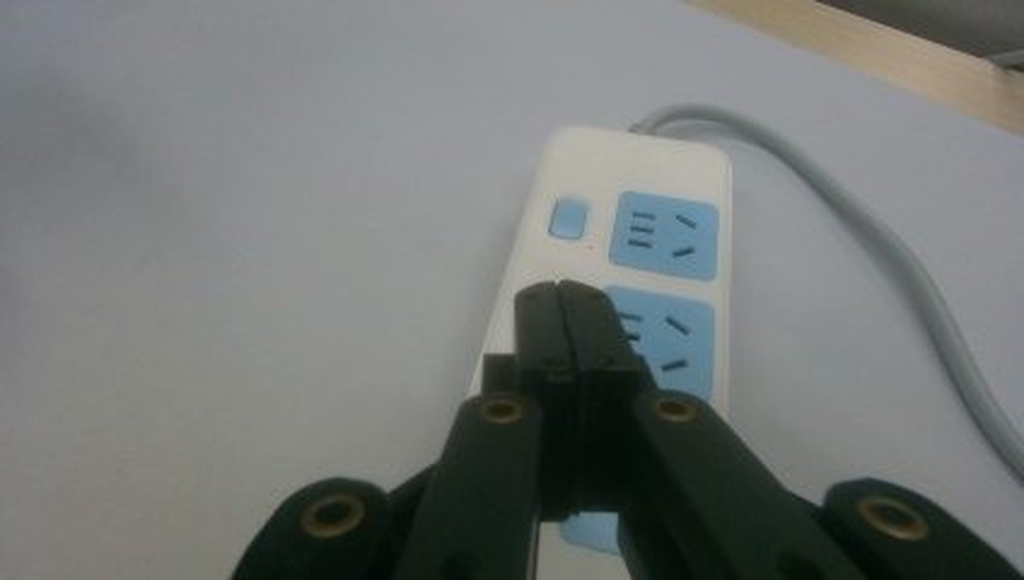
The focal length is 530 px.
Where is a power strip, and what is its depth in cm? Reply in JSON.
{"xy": [626, 221], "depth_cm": 18.1}
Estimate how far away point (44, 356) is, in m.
0.190
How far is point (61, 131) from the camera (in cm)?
26.1
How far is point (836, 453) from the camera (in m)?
0.164
